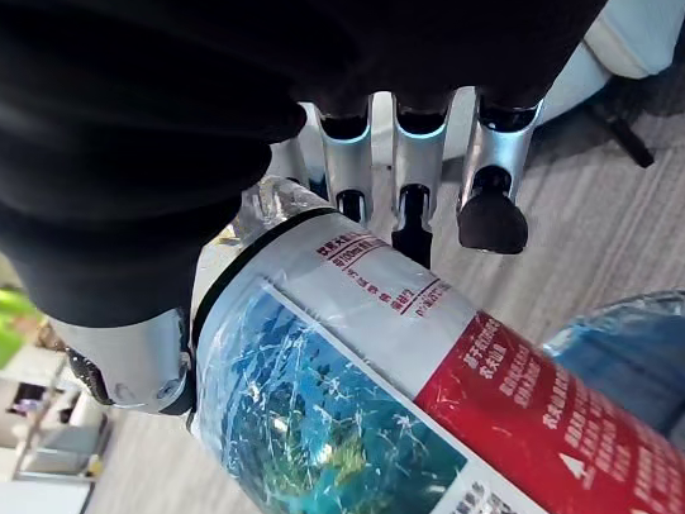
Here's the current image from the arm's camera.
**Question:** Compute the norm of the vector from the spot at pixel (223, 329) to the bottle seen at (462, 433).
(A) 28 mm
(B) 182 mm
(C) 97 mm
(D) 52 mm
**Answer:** D

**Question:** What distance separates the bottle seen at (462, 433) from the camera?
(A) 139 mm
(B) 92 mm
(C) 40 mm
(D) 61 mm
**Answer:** D

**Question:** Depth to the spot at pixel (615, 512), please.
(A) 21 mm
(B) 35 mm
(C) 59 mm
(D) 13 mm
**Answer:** C

